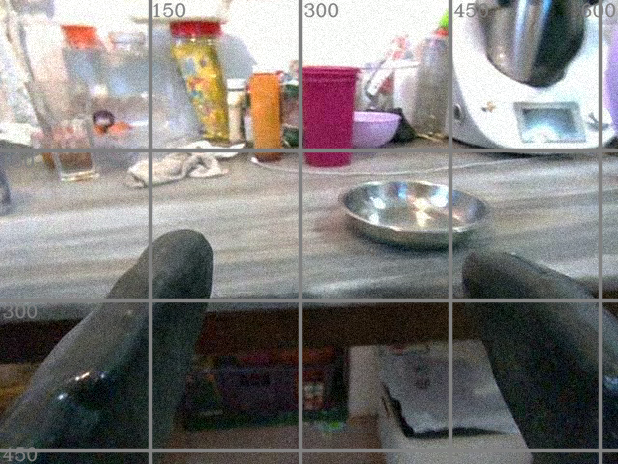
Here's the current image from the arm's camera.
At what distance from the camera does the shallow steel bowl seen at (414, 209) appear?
Close to 17.5 inches.
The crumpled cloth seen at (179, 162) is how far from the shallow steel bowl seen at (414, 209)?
Around 15.1 inches.
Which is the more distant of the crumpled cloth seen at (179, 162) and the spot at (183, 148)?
The spot at (183, 148), I'd say.
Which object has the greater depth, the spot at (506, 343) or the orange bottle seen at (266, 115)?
It would be the orange bottle seen at (266, 115).
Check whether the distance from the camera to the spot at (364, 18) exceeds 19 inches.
Yes
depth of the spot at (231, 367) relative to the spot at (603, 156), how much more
My estimate is 10.7 inches.
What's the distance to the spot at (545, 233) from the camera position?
Estimated at 15.5 inches.
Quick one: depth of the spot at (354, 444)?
The camera is 38.2 inches from the spot at (354, 444).
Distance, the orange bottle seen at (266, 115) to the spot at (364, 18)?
Just about 15.3 inches.
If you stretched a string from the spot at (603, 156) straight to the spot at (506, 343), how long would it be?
About 30.9 inches, straight-line.
